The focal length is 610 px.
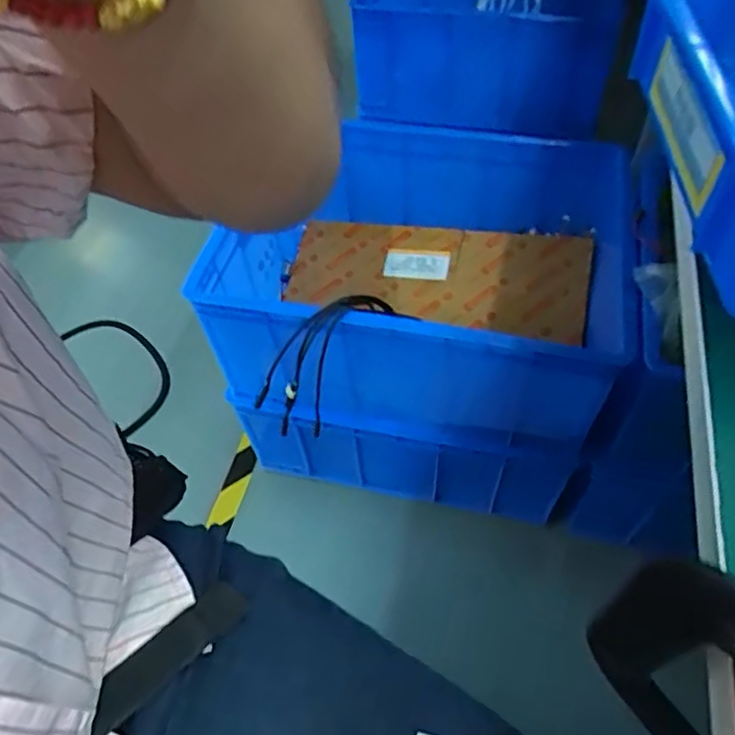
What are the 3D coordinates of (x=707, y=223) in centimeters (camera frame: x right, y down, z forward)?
(17.7, -7.5, 31.9)

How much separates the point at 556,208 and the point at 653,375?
18.31 inches

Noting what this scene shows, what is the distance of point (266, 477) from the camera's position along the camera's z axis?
1.085 metres

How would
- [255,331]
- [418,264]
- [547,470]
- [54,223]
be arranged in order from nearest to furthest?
[54,223] → [255,331] → [547,470] → [418,264]

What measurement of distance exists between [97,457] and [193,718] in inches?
5.62

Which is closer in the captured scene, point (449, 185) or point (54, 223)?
point (54, 223)

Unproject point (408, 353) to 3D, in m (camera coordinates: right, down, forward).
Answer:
(0.050, -0.017, 0.735)

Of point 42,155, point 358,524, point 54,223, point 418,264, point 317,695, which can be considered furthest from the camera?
point 358,524

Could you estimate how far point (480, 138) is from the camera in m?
0.940

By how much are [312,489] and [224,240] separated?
489 mm

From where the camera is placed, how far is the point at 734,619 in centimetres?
20.4

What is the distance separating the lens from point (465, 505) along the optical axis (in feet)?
3.276

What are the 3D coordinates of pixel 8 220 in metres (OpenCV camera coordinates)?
(-0.145, -0.059, 0.248)

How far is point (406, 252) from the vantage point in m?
0.975

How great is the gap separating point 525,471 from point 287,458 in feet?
1.245

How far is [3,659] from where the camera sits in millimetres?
196

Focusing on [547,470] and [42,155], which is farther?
[547,470]

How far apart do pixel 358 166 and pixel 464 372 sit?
49.7 centimetres

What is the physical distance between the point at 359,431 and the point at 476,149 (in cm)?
48.0

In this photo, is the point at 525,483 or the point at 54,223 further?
the point at 525,483

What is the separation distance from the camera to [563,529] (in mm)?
932

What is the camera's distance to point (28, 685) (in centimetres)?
20.9

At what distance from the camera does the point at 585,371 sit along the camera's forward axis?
68.6 cm
